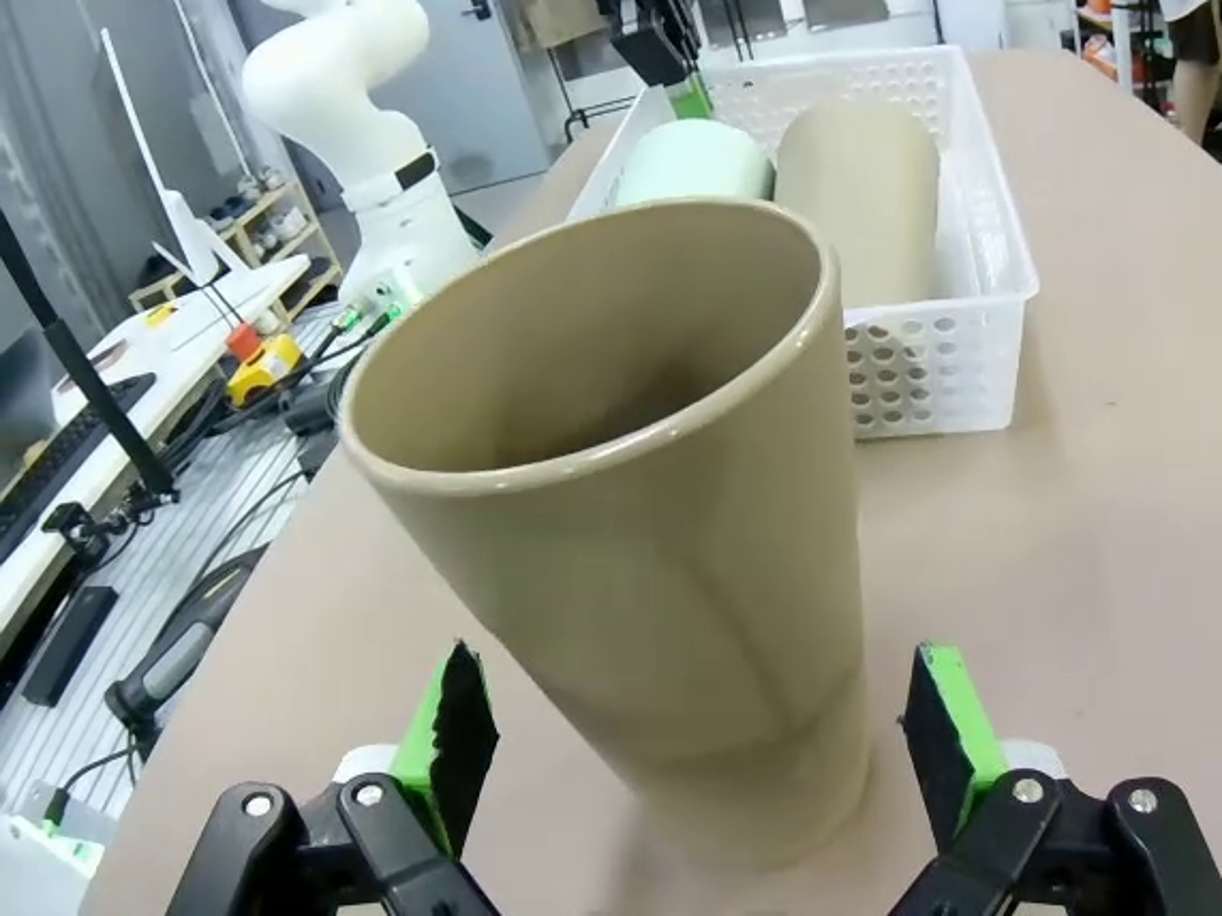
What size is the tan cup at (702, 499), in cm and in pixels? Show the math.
Real span ≈ 12.7 cm
Opposite edges: (508, 248), (863, 707)
Apparent span = sqrt((863 - 508)^2 + (707 - 248)^2) = 580 px
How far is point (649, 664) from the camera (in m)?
0.119
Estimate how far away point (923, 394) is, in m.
0.294
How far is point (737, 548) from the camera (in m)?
0.109
